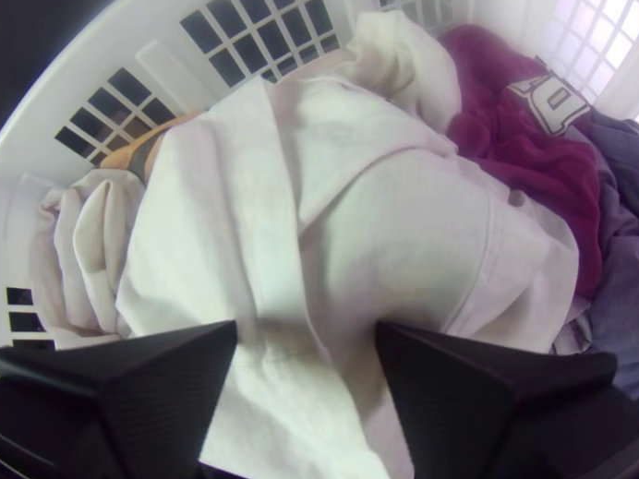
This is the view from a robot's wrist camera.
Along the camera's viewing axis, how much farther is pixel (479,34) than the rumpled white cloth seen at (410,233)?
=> 12.3 centimetres.
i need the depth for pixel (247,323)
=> 10.3 centimetres.
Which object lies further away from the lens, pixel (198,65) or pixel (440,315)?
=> Pixel (198,65).
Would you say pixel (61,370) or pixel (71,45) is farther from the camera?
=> Pixel (71,45).
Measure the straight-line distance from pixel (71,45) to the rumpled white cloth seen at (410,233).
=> 23.0 centimetres.
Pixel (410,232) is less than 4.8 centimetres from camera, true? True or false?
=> False.
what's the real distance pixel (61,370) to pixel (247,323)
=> 7.0 centimetres.
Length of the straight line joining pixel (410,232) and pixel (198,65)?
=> 20.1 centimetres.
